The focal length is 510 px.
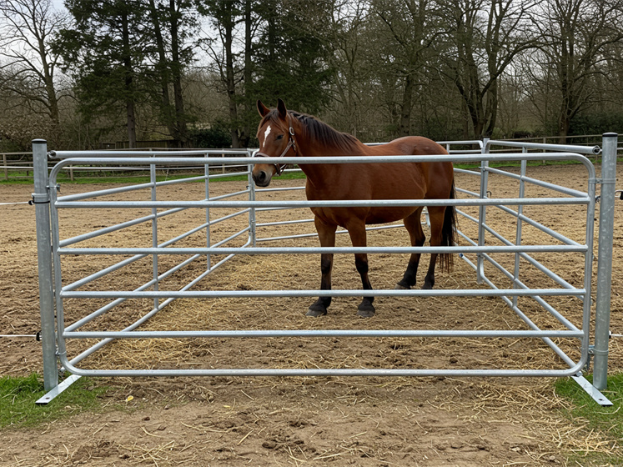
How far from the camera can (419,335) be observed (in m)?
2.82

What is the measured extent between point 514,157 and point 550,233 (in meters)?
0.86

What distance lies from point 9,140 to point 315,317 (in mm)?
22928

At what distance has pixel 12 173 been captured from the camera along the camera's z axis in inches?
776

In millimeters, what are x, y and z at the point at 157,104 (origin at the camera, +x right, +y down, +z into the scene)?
(-6251, -5223, 20628)

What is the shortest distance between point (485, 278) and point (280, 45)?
18229 millimetres

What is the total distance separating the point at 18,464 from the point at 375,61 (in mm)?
17422

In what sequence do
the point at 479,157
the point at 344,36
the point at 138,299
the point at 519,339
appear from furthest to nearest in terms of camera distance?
the point at 344,36 > the point at 138,299 > the point at 519,339 > the point at 479,157

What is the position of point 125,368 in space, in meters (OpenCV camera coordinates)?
(-1.20, 0.87, 3.29)

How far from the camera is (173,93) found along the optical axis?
23584 millimetres

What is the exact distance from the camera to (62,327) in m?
2.94

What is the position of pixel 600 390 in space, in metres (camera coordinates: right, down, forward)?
(1.59, 0.87, 2.76)

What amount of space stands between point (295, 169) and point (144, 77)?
17.0 metres

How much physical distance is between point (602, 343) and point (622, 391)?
0.90 feet

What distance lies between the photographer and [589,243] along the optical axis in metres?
2.76

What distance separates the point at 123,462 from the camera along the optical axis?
223 centimetres

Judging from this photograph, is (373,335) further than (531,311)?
No

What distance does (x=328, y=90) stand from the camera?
19.6m

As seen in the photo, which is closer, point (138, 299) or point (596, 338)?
point (596, 338)

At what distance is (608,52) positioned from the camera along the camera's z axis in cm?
1851

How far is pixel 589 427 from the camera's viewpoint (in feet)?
7.92

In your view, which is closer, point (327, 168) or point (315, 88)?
point (327, 168)

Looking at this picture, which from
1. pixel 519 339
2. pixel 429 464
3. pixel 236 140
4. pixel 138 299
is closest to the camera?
pixel 429 464
